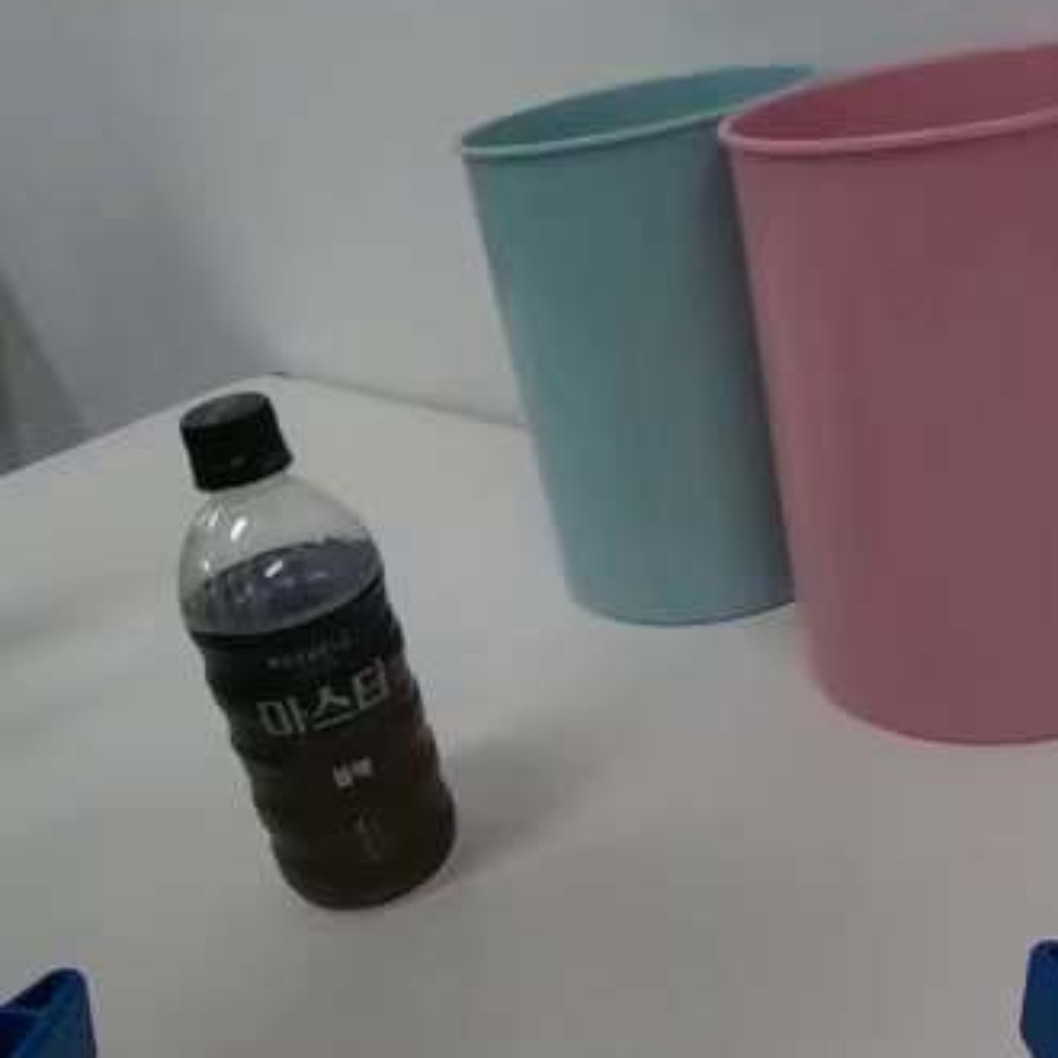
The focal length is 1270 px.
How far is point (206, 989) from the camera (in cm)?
43.5
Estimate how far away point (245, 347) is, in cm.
115.3
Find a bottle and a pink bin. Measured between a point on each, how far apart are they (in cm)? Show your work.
Bottle: pixel (325, 678), depth ≈ 40.9 cm
Pink bin: pixel (989, 389), depth ≈ 40.4 cm
Difference across the image ≈ 23.3 cm
Depth difference = 40.9 - 40.4 = 0.5 cm
Total distance = √(difference across the image² + depth difference²) = √(23.3² + 0.5²) = 23.3 cm
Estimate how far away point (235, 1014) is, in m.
0.423
